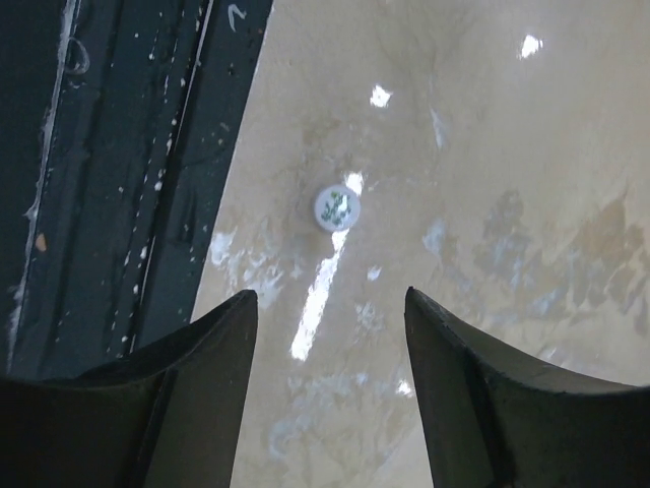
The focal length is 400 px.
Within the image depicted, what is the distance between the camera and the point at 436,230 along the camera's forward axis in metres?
0.269

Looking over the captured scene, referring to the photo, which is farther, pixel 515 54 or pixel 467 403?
pixel 515 54

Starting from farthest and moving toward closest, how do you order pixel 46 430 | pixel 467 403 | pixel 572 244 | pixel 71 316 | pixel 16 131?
pixel 572 244, pixel 71 316, pixel 16 131, pixel 467 403, pixel 46 430

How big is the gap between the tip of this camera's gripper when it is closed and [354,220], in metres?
0.106

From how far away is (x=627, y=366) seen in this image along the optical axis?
0.316 meters

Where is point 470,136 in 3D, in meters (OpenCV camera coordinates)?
(0.090, -0.074, 0.259)

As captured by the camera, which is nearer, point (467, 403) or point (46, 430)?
point (46, 430)

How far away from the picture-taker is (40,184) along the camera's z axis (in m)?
0.221

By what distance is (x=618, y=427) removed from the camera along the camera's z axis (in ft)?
0.140

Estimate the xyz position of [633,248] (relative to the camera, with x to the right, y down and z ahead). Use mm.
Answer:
(224, -1, 294)

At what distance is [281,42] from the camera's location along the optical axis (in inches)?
9.13

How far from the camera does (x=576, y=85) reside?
10.34 inches

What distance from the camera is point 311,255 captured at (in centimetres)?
26.0

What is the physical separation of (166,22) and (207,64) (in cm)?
2.9

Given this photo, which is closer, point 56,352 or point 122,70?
point 122,70

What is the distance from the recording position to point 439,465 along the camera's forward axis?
0.332 ft

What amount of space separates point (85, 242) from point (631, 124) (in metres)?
0.364

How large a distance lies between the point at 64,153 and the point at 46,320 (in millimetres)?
101

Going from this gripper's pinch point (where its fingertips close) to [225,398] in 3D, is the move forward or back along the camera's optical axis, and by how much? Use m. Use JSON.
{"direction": "back", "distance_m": 0.043}

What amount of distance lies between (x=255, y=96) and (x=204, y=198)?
69 millimetres

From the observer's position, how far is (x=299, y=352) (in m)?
0.272

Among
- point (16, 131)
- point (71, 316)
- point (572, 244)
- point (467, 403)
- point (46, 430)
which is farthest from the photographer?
point (572, 244)

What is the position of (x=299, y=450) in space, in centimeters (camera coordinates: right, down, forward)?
(-2.5, 14.5, 28.8)

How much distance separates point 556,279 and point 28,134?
34.8 centimetres

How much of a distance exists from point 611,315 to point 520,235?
4.17 inches

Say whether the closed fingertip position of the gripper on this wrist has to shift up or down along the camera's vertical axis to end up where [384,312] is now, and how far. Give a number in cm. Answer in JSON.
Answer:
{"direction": "down", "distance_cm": 2.5}

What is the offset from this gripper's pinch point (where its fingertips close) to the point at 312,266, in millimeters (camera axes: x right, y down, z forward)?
(-12, -7, 112)
